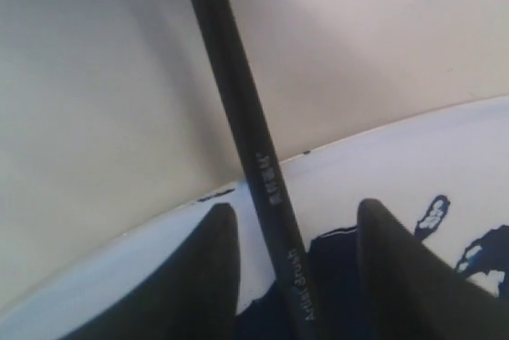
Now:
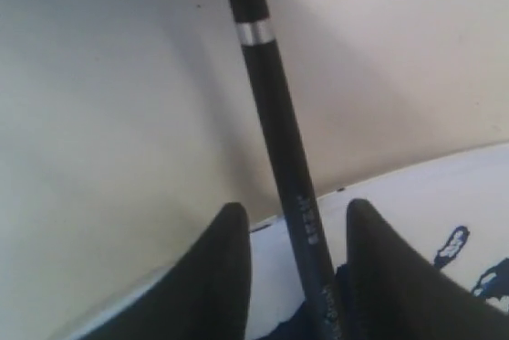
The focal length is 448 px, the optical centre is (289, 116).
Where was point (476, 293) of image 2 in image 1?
[461, 268]
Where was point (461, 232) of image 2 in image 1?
[441, 202]
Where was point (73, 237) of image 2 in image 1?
[36, 209]
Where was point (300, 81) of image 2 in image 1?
[264, 49]
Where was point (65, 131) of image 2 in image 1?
[24, 100]
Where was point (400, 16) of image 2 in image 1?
out of view
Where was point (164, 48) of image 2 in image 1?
[122, 17]
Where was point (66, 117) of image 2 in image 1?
[25, 86]
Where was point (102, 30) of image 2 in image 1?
out of view
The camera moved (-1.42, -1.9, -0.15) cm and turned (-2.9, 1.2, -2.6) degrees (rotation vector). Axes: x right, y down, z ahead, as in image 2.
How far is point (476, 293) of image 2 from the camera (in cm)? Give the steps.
Same point in image 1: (461, 268)
Lens distortion: small
With the camera's turn undone = (461, 268) rotated by (2.9, -1.2, 2.6) degrees = (441, 249)
Shift in y = 249 - 293 = -44 px
Pixels from centre = 249 - 116 = 133 px
Depth = (focal length * move down - pixels from centre * move ahead) / shift = (448 * (-1.9) - 133 * (-0.15)) / (-44) = (-851.2 - (-19.95)) / (-44) = -831.25 / (-44) = 18.9 cm
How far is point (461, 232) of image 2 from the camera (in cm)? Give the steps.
Same point in image 1: (441, 202)
Lens distortion: small
With the camera's turn undone = (441, 202) rotated by (2.9, -1.2, 2.6) degrees = (426, 185)
Shift in y = 185 - 232 = -47 px
Pixels from centre = 185 - 116 = 69 px
Depth = (focal length * move down - pixels from centre * move ahead) / shift = (448 * (-1.9) - 69 * (-0.15)) / (-47) = (-851.2 - (-10.35)) / (-47) = -840.85 / (-47) = 17.9 cm
